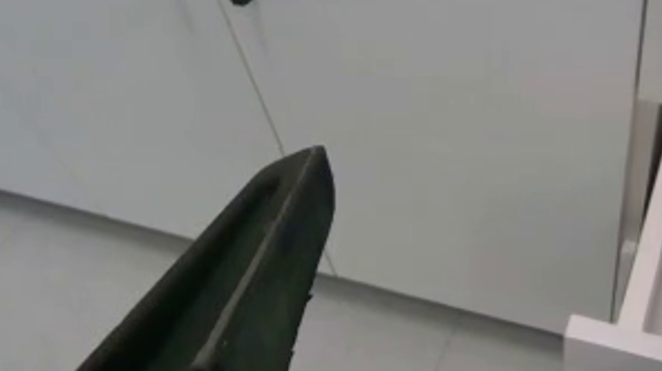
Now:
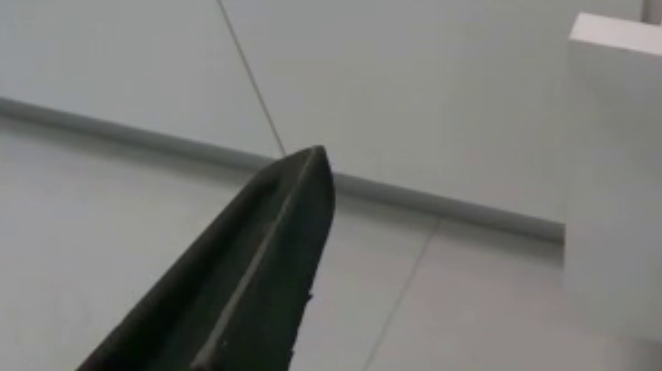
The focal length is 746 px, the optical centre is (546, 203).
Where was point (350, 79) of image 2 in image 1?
[393, 231]
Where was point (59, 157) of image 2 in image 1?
[136, 257]
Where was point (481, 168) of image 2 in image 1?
[497, 295]
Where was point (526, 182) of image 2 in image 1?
[532, 306]
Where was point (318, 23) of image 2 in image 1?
[370, 195]
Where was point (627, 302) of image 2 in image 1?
out of view
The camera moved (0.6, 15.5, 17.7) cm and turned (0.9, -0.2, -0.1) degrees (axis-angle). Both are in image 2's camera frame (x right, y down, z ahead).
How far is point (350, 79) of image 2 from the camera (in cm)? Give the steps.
In image 1: (393, 231)
Lens distortion: small
Without the rotation = (393, 231) rotated by (-0.9, 0.2, 0.1) degrees = (396, 242)
Disparity in y = 242 - 79 = 163 px
Pixels from centre = 242 - 203 = 39 px
Depth = (focal length * move down - pixels from centre * move ahead) / disparity = (746 * 15.5 - 39 * 17.7) / 163 = (11563 - 690.3) / 163 = 10872.7 / 163 = 66.7 cm
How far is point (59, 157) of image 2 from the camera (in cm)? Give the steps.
In image 1: (136, 257)
Lens distortion: small
Without the rotation = (136, 257) rotated by (-0.9, 0.2, 0.1) degrees = (139, 268)
Disparity in y = 268 - 157 = 111 px
Pixels from centre = 268 - 203 = 65 px
Depth = (focal length * move down - pixels from centre * move ahead) / disparity = (746 * 15.5 - 65 * 17.7) / 111 = (11563 - 1150.5) / 111 = 10412.5 / 111 = 93.8 cm
